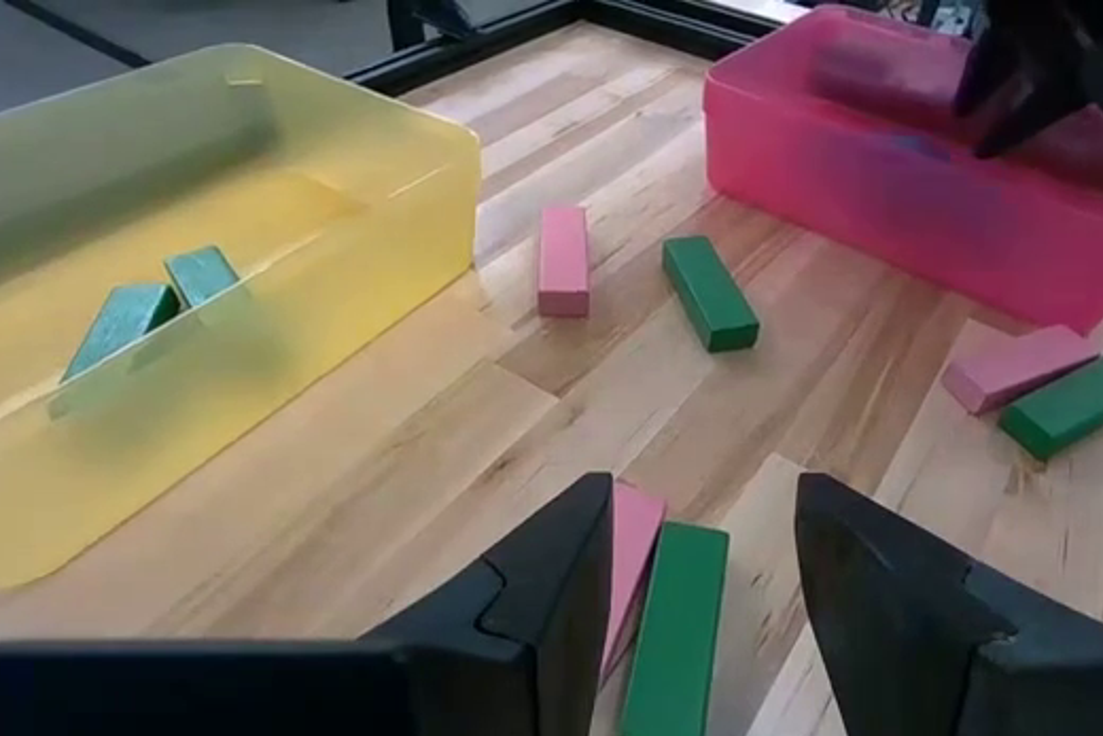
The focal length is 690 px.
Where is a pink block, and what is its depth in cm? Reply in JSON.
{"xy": [991, 378], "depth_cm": 31.1}
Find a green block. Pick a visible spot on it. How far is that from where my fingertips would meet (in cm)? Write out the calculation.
Where the fingertips would meet: pixel (713, 508), depth ≈ 11.0 cm
Green block: pixel (660, 732), depth ≈ 19.7 cm
Ahead = object depth − fingertip depth = 19.7 − 11.0 = 8.7 cm
Right of the fingertips ≈ -0.7 cm
Down from the fingertips ≈ 8.0 cm
Distance = √(ahead² + right² + down²) = √(8.7² + (-0.7)² + 8.0²) = 11.8 cm
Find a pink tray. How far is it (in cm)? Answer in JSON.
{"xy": [1038, 230], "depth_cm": 32.6}
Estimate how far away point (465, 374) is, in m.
0.310
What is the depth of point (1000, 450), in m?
0.299
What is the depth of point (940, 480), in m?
0.286
